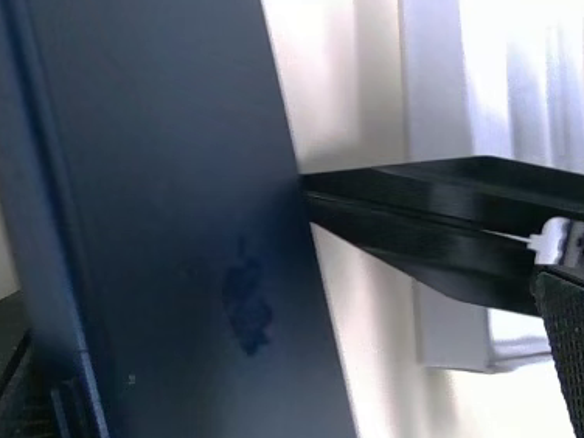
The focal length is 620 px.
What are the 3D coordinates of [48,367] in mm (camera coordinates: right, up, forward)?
(-26, -16, 64)

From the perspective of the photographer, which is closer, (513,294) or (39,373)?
(39,373)

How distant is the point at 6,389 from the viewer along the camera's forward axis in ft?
0.208

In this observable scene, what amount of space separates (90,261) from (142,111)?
0.025 metres

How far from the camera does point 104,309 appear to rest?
0.215 ft

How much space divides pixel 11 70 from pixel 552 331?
85 millimetres

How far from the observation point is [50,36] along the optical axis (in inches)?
2.59

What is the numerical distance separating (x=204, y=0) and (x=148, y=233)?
52mm

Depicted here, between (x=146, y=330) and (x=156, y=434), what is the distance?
1.2cm

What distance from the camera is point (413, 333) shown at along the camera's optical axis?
182mm

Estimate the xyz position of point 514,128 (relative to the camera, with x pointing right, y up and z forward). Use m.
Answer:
(0.078, 0.032, 0.218)

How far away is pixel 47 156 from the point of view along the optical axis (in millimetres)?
62

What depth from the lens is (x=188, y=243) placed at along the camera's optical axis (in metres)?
0.087

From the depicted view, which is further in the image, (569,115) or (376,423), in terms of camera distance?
(569,115)

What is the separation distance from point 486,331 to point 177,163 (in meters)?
0.108

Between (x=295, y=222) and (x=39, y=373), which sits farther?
(x=295, y=222)

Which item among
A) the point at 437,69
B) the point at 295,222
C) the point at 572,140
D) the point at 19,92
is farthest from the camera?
the point at 572,140

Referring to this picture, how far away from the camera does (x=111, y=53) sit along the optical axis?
77 millimetres

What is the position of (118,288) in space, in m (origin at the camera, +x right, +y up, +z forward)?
(-0.020, -0.008, 0.068)

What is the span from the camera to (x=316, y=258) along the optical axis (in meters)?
0.133

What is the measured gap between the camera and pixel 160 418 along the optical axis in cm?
7.1

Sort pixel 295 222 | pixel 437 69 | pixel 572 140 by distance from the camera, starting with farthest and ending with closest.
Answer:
pixel 572 140
pixel 437 69
pixel 295 222
